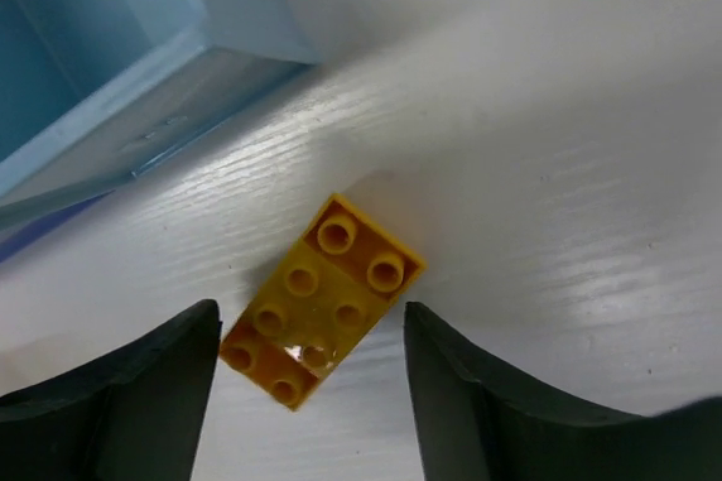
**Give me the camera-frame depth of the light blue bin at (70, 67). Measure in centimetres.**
14.6 centimetres

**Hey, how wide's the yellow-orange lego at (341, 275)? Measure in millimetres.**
30 millimetres

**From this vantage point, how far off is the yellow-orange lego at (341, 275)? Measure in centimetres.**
13.2 centimetres

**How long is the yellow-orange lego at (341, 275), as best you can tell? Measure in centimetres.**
5.7 centimetres

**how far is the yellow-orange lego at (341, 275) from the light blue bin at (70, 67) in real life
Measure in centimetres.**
10.2 centimetres

